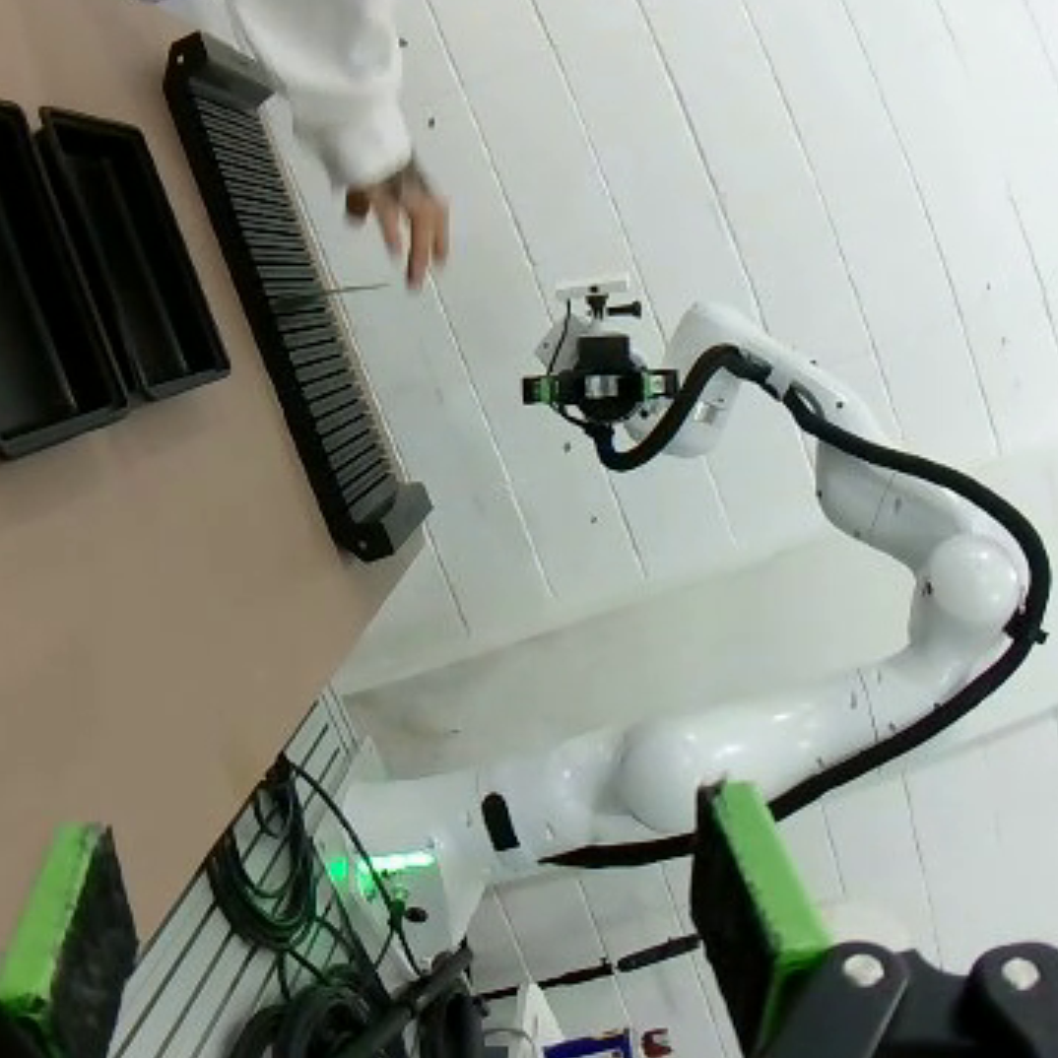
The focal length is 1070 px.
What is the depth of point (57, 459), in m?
0.533
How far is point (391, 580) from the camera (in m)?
1.004
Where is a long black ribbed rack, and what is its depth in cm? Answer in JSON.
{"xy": [373, 506], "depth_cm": 93.7}
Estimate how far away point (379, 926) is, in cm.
99.2
